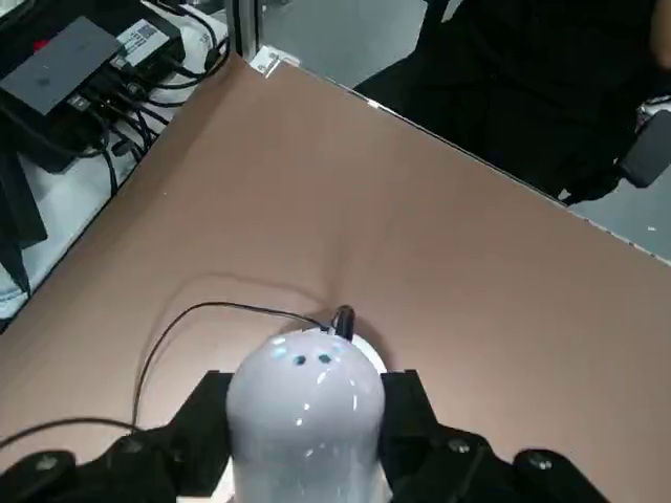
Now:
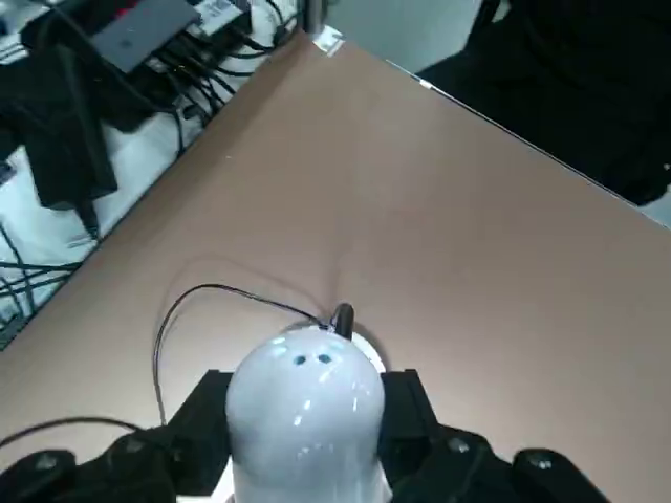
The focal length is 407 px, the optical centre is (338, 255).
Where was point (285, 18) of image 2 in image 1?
[218, 39]
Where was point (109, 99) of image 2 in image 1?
[30, 141]
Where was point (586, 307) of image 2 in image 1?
[535, 320]
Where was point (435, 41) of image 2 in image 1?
[392, 37]
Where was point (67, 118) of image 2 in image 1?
out of view
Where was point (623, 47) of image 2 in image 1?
[564, 50]
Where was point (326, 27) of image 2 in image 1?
[262, 47]
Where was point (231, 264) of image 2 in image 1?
[172, 307]
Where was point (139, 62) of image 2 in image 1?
[60, 101]
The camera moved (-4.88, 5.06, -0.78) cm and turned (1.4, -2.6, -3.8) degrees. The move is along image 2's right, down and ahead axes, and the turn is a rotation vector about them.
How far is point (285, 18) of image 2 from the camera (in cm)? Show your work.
Match in image 1: (218, 39)
Lens distortion: small
Without the rotation = (218, 39) rotated by (-1.4, 2.6, 3.8) degrees = (253, 47)
Disparity in x = 253 - 285 = -32 px
Pixels from centre = 253 - 338 = -85 px
Depth = (focal length · move right - pixels from centre · move ahead) / disparity = (407 · (-4.88) - (-85) · (-0.78)) / (-32) = (-1986.16 - 66.3) / (-32) = -2052.46 / (-32) = 64.1 cm
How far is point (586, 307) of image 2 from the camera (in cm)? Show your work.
Match in image 1: (535, 320)
Lens distortion: small
Without the rotation = (535, 320) rotated by (-1.4, 2.6, 3.8) degrees = (554, 346)
Disparity in y = 346 - 307 = 39 px
Pixels from centre = 346 - 255 = 91 px
Depth = (focal length · move down - pixels from centre · move ahead) / disparity = (407 · 5.06 - 91 · (-0.78)) / 39 = (2059.42 - (-70.98)) / 39 = 2130.4 / 39 = 54.6 cm
